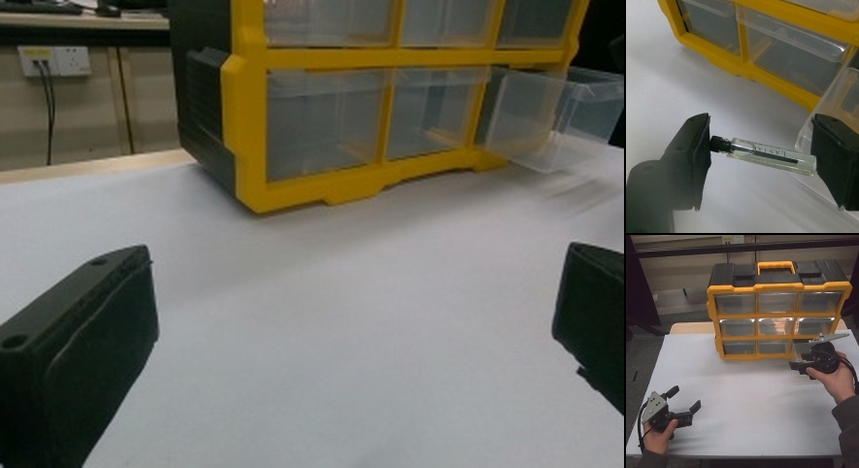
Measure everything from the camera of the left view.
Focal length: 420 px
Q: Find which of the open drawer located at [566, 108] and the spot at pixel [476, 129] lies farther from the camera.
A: I'd go with the spot at pixel [476, 129].
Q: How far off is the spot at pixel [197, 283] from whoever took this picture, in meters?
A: Depth: 0.251 m.
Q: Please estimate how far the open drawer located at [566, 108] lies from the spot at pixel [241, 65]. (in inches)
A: Somewhere around 10.9 in.
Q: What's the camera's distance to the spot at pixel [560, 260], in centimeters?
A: 29.9 cm or so.
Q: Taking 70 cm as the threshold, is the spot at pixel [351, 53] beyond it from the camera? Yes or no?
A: no
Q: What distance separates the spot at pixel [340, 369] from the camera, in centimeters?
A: Somewhere near 19.9 cm.
